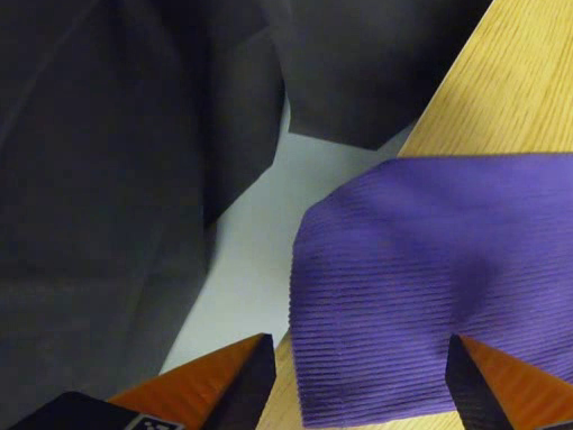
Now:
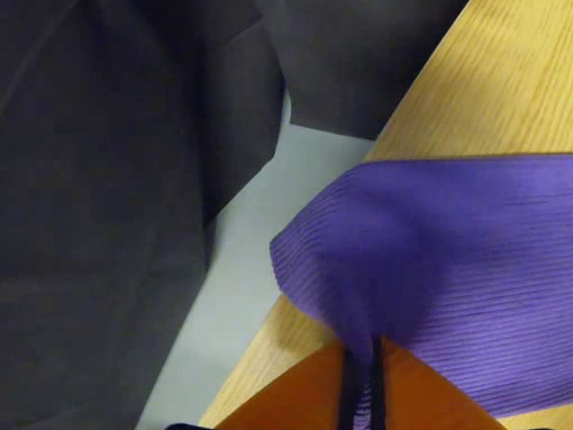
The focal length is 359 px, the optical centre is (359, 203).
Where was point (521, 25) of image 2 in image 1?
[530, 36]
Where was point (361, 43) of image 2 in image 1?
[364, 52]
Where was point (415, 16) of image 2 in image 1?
[418, 27]
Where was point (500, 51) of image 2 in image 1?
[513, 59]
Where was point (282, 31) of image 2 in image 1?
[287, 39]
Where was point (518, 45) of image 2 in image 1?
[528, 54]
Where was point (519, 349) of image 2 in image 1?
[541, 326]
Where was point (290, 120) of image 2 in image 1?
[289, 128]
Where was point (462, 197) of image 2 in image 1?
[487, 186]
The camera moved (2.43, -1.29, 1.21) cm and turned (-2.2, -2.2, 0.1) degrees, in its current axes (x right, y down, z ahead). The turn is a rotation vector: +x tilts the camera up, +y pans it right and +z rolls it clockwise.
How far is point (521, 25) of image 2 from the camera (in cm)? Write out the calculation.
Same point in image 1: (530, 36)
Lens distortion: too large to triangulate
Depth ≈ 17.1 cm
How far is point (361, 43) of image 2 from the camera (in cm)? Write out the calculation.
Same point in image 1: (364, 52)
Lens distortion: too large to triangulate
Depth ≈ 47.2 cm
